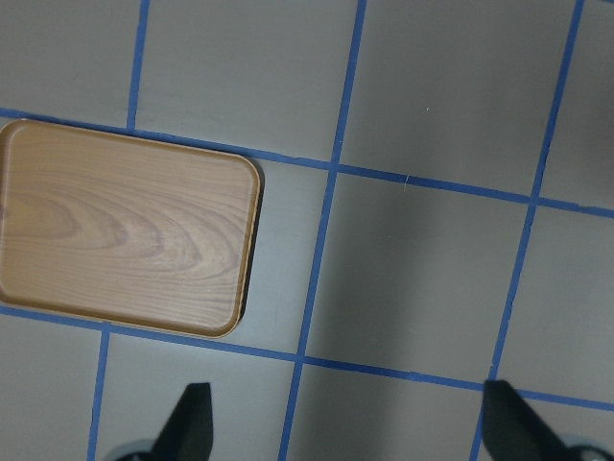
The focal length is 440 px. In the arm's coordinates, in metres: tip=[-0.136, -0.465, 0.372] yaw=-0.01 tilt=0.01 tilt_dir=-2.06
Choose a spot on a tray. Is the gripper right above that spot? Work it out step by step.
Tray: at (125, 230)
Spot straight below the gripper: (321, 244)
Gap right in the picture: about -0.234 m
Gap up in the picture: about 0.019 m
Picture right, in the arm's axes = (cos(yaw), sin(yaw)) = (cos(-0.01), sin(-0.01)) = (1.000, -0.010)
Picture up, in the arm's axes = (-sin(yaw), cos(yaw)) = (0.010, 1.000)
Move = gap right * picture right + gap up * picture up = -0.234 * (1.000, -0.010) + 0.019 * (0.010, 1.000) = (-0.234, 0.021) m
Target = tip + move = (-0.136, -0.465) + (-0.234, 0.021) = (-0.370, -0.444) m
Length of the move = sqrt((-0.234)^2 + 0.021^2) = 0.235 m
Lined up (within 0.02 m)? 0.235 >= 0.02, so no
